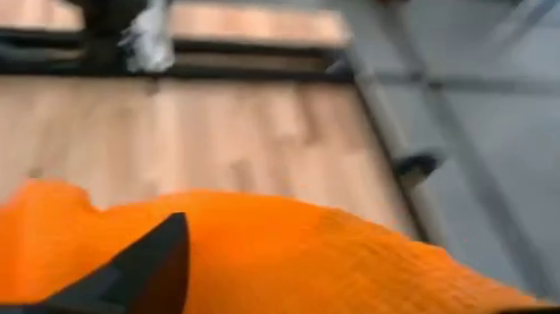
- Which way and how far, on each of its three axes, should the hand travel to reach the bright orange cloth bandage, in m? No need to be exact.
- 0.02 meters to the right; 0.00 meters down; 0.03 meters back
